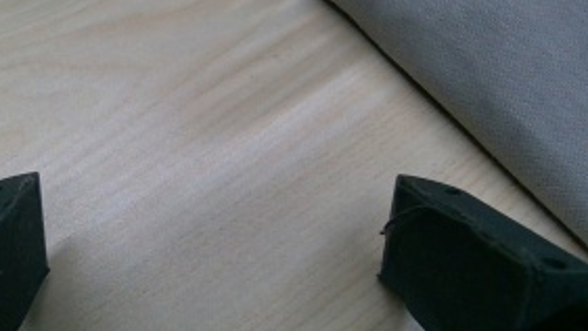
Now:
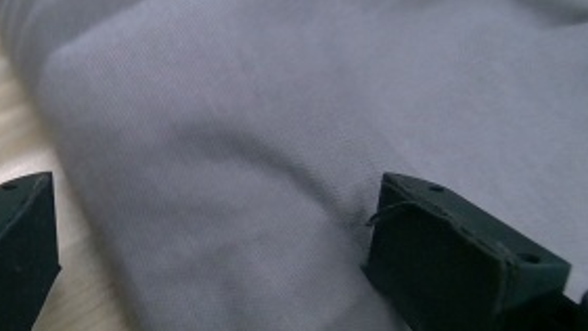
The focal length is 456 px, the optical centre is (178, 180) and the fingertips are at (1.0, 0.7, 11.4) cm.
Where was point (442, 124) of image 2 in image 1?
out of view
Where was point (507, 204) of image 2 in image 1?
out of view
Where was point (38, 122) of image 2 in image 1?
[358, 39]
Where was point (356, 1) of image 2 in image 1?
out of view
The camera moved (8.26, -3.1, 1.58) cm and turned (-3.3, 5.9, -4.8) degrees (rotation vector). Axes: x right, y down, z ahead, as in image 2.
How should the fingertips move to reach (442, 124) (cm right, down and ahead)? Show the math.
Same point in image 1: out of view, so can't triangulate
Estimated depth ≈ 11.8 cm
Right of the camera = (x - centre x) × depth / focal length = (442 - 178) × 11.8 / 456 = 6.8 cm
Down from the camera = (y - centre y) × depth / focal length = (124 - 180) × 11.8 / 456 = -1.4 cm
Offset = (right, down, depth) - fingertips = (6.8, -1.4, 11.8) - (1.0, 0.7, 11.4) = (5.8, -2.1, 0.4) cm
Between the fingers? no
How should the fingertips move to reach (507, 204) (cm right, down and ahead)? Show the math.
Same point in image 1: out of view, so can't triangulate
Estimated depth ≈ 10.9 cm
Right of the camera = (x - centre x) × depth / focal length = (507 - 178) × 10.9 / 456 = 7.9 cm
Down from the camera = (y - centre y) × depth / focal length = (204 - 180) × 10.9 / 456 = 0.6 cm
Offset = (right, down, depth) - fingertips = (7.9, 0.6, 10.9) - (1.0, 0.7, 11.4) = (6.9, -0.1, -0.5) cm
Between the fingers? no
